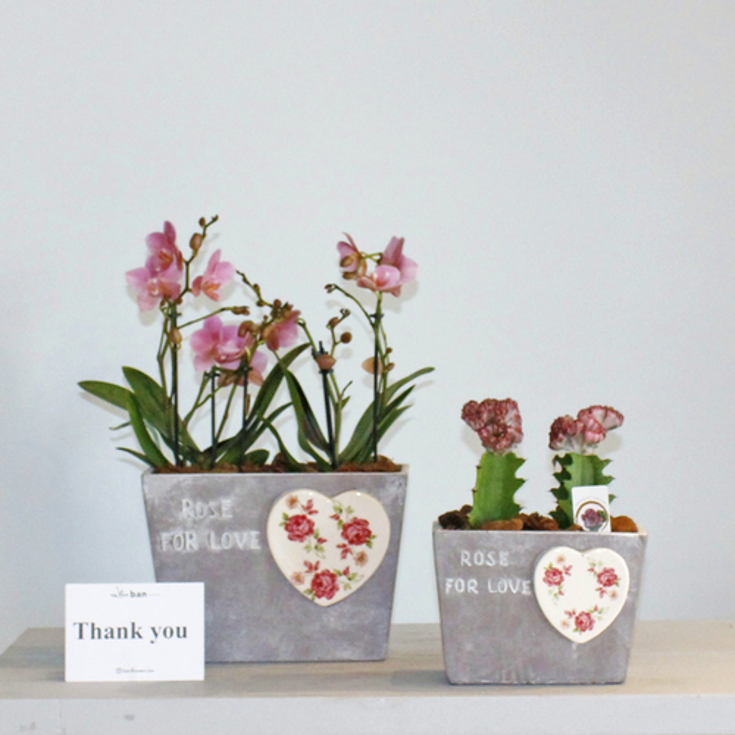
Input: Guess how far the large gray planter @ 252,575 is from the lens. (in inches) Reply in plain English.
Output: Depth: 41.1 inches.
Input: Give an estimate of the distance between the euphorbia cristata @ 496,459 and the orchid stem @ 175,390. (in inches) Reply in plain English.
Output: Estimated: 9.6 inches.
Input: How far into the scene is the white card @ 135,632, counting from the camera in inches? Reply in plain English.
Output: Around 40.0 inches.
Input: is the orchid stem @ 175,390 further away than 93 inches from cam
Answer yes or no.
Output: No.
